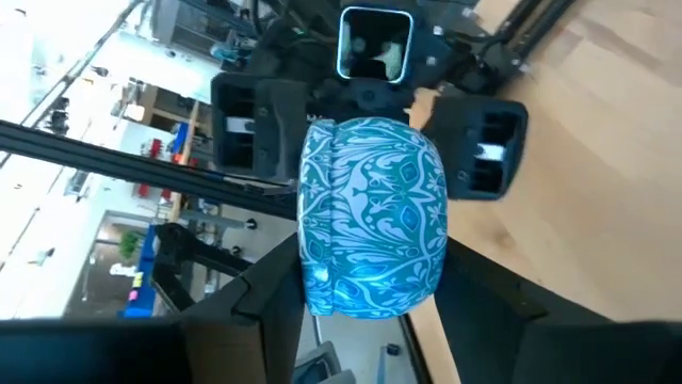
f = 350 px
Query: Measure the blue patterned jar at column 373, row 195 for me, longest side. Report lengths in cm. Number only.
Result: 5.6
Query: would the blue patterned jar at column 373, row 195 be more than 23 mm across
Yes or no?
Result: yes
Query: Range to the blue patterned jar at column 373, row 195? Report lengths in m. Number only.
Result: 0.086
